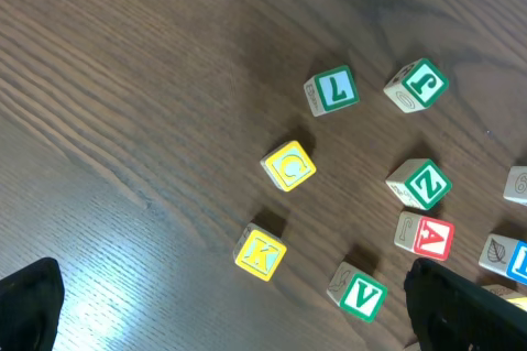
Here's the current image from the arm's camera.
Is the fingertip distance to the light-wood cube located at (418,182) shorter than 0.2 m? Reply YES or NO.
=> NO
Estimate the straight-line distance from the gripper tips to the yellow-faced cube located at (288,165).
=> About 0.186 m.
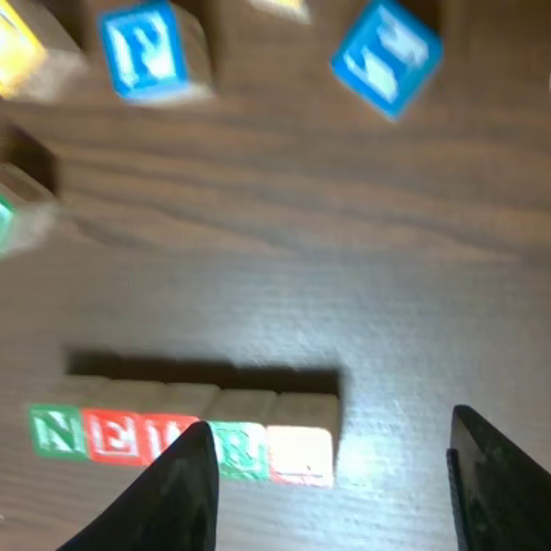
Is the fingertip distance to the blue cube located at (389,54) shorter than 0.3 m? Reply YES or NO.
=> YES
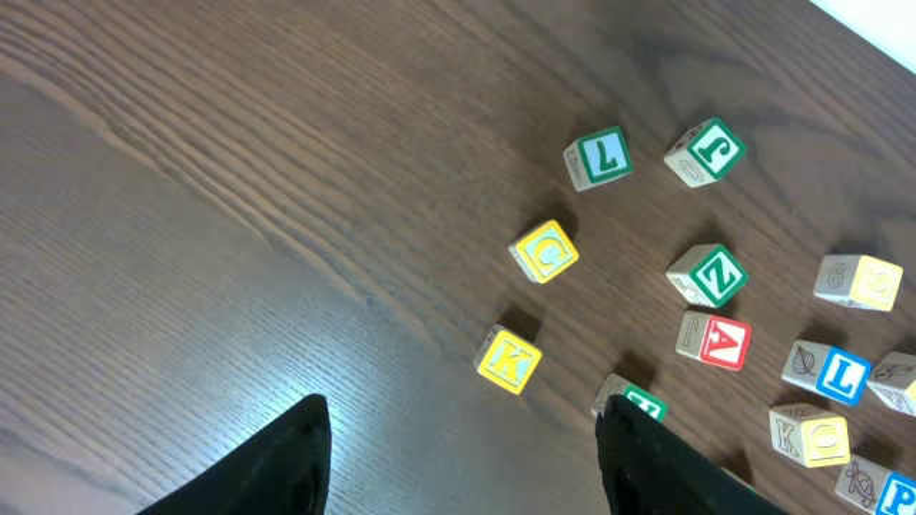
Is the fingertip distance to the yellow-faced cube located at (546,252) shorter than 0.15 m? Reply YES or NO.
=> NO
